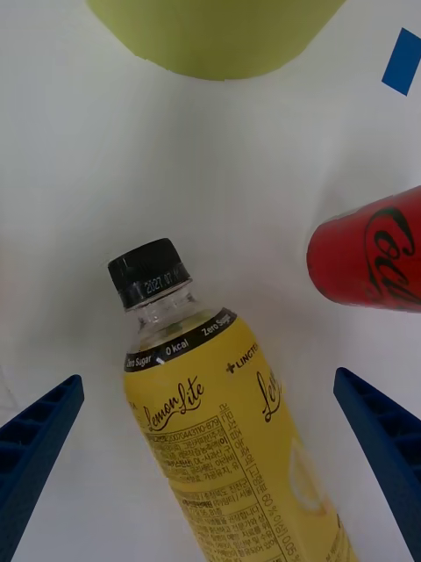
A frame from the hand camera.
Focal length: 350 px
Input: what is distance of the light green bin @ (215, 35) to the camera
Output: 154mm from the camera.
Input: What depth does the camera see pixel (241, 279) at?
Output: Pixel (241, 279) sits about 194mm away.
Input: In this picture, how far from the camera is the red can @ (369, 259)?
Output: The red can @ (369, 259) sits about 141mm away.
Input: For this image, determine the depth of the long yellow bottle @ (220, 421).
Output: Estimated at 126mm.
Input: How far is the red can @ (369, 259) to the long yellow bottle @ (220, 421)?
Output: Around 88mm.
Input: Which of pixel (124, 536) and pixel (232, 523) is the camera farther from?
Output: It's pixel (124, 536).
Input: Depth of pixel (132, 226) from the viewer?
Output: I'd say 183mm.
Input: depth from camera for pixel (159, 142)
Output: Its depth is about 186mm.
